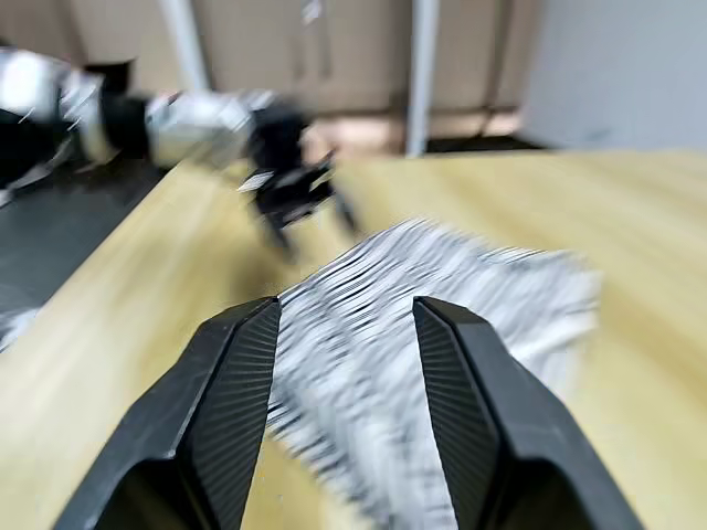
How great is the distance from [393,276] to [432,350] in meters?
0.264

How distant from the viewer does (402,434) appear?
208mm

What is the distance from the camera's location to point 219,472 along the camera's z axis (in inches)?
2.40

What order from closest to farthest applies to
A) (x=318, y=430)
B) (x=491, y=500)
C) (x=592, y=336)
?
(x=491, y=500)
(x=318, y=430)
(x=592, y=336)

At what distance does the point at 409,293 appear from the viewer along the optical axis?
32.3 centimetres

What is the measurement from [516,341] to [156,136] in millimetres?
363

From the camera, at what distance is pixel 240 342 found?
7.1 centimetres

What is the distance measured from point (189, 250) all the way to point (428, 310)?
40.0 cm

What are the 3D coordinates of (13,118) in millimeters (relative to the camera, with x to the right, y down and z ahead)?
(-264, -129, 254)

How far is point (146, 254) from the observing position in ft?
1.335

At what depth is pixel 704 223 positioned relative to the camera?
45.1 cm

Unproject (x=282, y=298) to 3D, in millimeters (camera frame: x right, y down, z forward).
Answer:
(-67, 14, 321)

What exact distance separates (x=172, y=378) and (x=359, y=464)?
16.2 centimetres

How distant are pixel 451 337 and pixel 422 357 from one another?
0.025 metres

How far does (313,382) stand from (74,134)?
0.292 meters

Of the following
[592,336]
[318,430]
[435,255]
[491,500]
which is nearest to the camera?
[491,500]

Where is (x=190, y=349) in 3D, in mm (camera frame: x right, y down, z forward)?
(-32, 13, 67)

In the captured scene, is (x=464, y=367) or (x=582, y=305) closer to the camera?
(x=464, y=367)

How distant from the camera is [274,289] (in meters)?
0.341

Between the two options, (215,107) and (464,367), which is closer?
(464,367)

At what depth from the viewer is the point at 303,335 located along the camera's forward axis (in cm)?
27.7

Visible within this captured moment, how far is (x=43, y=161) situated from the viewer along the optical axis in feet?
0.924
